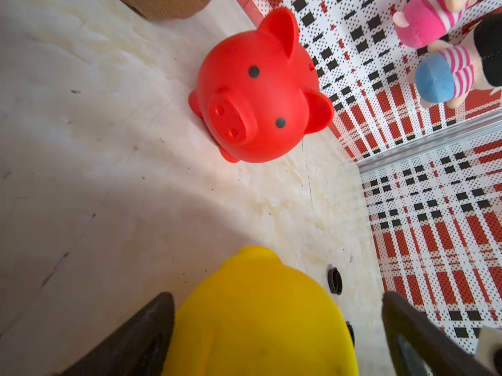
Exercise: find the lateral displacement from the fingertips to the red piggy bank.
1.3 cm to the left
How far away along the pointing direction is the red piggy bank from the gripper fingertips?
roughly 9.8 cm
